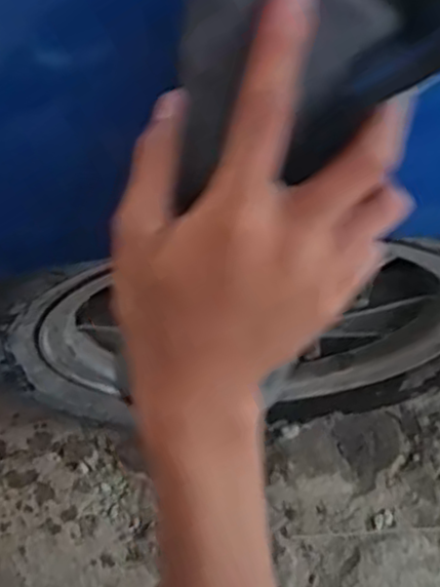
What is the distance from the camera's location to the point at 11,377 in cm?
72.4

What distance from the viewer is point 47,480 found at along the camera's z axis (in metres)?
0.926

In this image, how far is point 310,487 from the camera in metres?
0.953

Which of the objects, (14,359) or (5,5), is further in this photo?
(14,359)

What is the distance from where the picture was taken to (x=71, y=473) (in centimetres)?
93.4

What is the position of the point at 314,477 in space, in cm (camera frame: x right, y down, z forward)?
(12.1, 23.8, 95.8)

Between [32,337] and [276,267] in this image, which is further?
[32,337]

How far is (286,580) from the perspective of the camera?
909mm

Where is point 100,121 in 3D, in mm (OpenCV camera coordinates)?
(-69, -98, 423)

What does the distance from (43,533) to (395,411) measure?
48.7 centimetres

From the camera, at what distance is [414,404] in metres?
1.021

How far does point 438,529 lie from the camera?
3.124ft

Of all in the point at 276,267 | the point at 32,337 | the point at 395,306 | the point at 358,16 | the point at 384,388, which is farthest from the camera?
the point at 384,388

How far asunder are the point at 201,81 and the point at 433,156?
18.1 cm

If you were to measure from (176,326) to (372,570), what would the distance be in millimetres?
725

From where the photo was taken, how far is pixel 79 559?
2.937 feet

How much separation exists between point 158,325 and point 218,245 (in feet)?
0.136

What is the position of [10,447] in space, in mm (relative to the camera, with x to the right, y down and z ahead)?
(-270, 199, 937)

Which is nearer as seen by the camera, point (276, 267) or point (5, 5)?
point (276, 267)

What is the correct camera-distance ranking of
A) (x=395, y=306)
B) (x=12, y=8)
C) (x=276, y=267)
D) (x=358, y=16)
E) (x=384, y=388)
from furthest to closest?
1. (x=384, y=388)
2. (x=395, y=306)
3. (x=12, y=8)
4. (x=276, y=267)
5. (x=358, y=16)

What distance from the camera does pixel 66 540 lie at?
2.960 feet

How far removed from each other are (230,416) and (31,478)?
66.9 centimetres

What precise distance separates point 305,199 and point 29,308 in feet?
1.144
